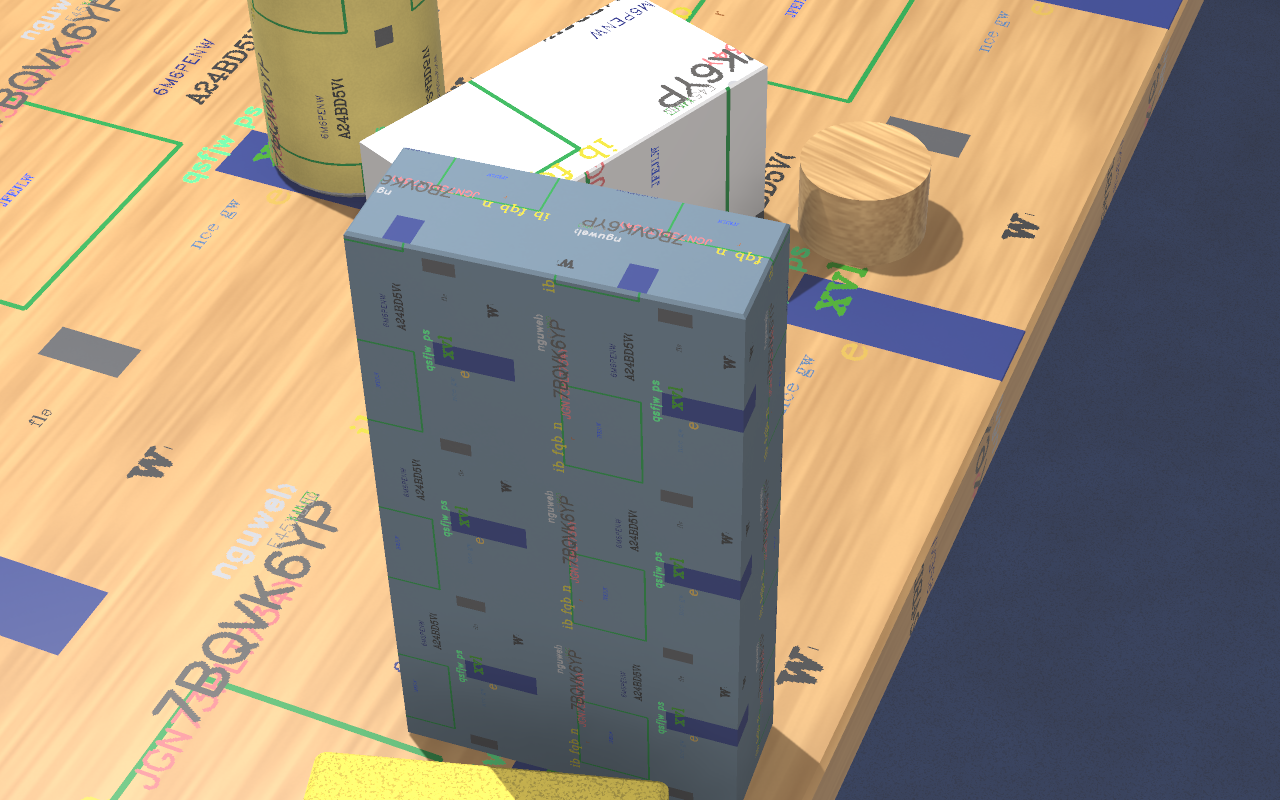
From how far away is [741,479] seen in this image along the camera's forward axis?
556 millimetres

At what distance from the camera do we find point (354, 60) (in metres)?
0.81

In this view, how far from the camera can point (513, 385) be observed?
561 mm

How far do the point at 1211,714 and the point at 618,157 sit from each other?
36.58 inches

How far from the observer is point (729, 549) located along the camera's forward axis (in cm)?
57.4

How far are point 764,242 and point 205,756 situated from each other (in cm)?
24.0

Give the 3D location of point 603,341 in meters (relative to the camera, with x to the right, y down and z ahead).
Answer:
(-0.008, -0.013, 0.541)

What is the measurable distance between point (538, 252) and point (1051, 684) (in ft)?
3.58

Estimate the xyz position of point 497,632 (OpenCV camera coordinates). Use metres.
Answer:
(-0.038, 0.062, 0.626)

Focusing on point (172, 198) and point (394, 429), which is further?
point (172, 198)

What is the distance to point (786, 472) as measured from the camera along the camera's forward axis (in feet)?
2.45

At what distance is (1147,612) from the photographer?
161.2 centimetres

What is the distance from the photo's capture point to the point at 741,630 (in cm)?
59.5

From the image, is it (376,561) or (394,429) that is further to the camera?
(376,561)

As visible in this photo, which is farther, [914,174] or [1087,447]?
[1087,447]

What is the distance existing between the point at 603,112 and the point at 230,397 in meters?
0.15

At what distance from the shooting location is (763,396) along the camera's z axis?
0.56 m
